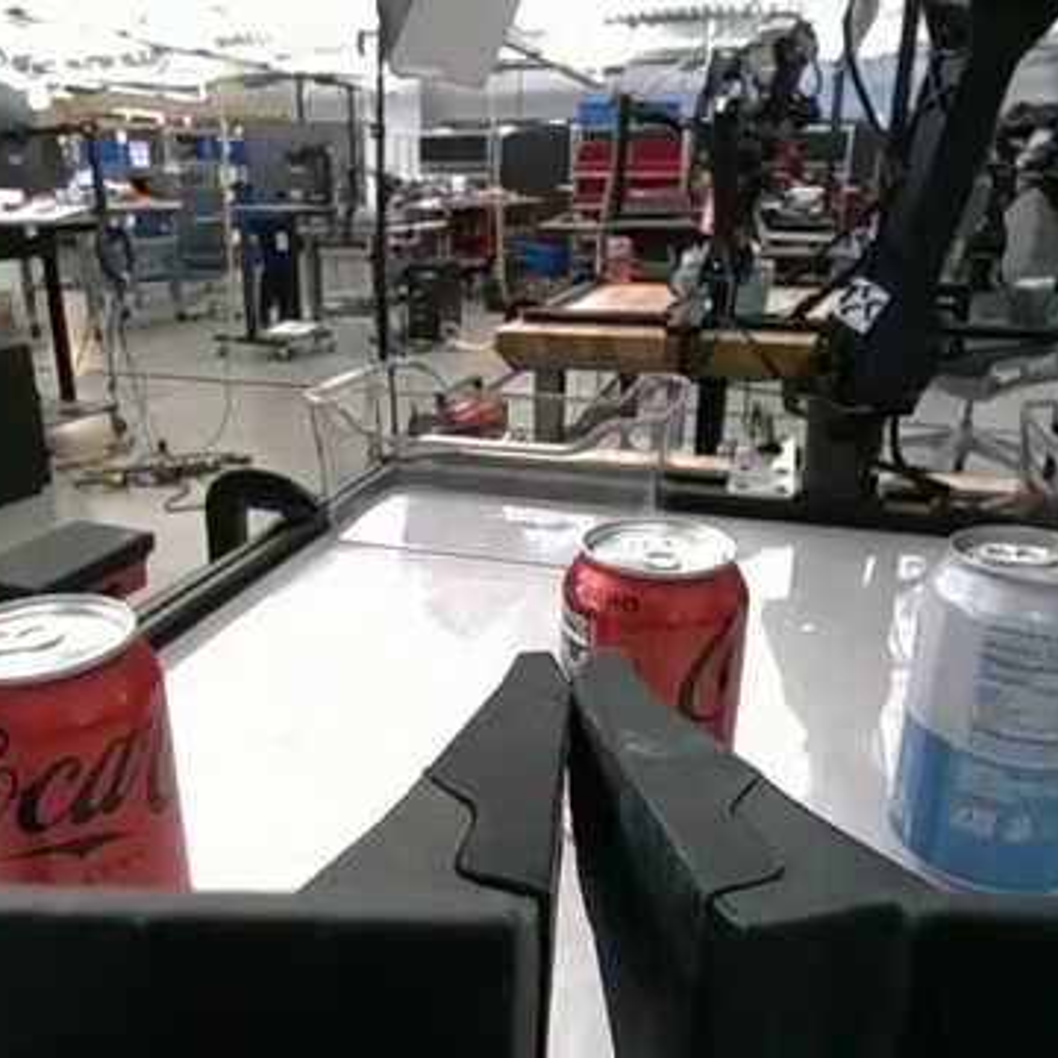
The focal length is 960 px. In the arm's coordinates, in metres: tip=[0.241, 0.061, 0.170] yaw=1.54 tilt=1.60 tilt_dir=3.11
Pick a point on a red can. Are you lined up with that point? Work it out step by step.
Red can: pixel (45, 721)
Where the gripper would land if lowered straight down: below the image
Error right in the image ≈ -0.129 m
Error up in the image ≈ 0.124 m
Image right, in the arm's axes = (cos(yaw), sin(yaw)) = (cos(1.54), sin(1.54)) = (0.031, 1.000)
Image up, in the arm's axes = (-sin(yaw), cos(yaw)) = (-1.000, 0.031)
Move = error right × image right + error up × image up = -0.129 × (0.031, 1.000) + 0.124 × (-1.000, 0.031) = (-0.128, -0.125) m
New position = tip + move = (0.241, 0.061) + (-0.128, -0.125) = (0.113, -0.064) m
Length of the move = √((-0.128)² + (-0.125)²) = 0.179 m
Lined up (within 0.02 m)? 0.179 ≥ 0.02, so no
